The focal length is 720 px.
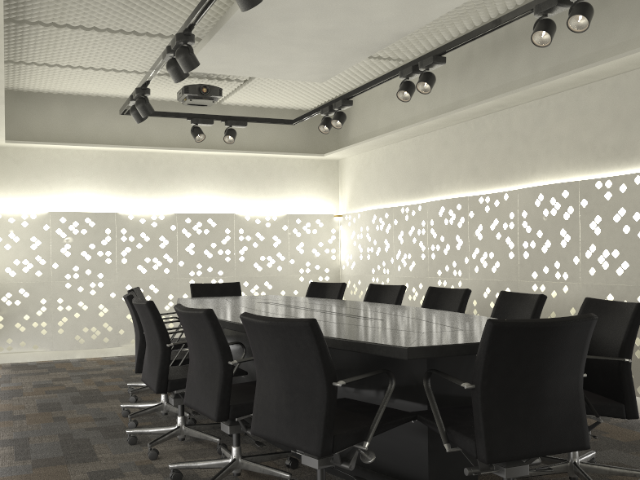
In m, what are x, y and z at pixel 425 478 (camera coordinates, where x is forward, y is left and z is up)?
(2.68, -0.40, -0.89)

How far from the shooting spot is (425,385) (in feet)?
8.04

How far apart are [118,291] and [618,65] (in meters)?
4.79

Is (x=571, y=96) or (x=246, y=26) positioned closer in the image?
(x=246, y=26)

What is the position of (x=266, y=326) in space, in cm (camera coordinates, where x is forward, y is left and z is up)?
(241, 18, -29)

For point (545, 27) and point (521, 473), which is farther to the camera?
point (545, 27)

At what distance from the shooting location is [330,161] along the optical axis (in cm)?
804

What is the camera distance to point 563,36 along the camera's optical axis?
4.86 meters

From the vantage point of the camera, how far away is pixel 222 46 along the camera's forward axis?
4133mm

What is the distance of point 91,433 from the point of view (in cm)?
390

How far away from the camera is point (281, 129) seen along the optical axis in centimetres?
781

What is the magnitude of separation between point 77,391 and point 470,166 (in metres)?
3.46

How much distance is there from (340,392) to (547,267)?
7.82ft

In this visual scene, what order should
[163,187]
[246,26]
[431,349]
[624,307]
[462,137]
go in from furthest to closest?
[163,187]
[462,137]
[246,26]
[624,307]
[431,349]

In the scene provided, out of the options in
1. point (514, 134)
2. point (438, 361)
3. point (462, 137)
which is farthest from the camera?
point (462, 137)

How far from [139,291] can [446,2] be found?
9.49 ft

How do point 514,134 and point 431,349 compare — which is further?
point 514,134

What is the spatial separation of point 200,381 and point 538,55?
347cm

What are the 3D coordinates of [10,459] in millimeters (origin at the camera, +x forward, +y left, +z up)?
(3416, 1490, -1055)

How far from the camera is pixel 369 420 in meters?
2.49

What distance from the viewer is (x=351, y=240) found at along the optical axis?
300 inches

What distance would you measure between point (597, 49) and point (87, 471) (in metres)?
3.82

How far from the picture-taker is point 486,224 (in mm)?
5521
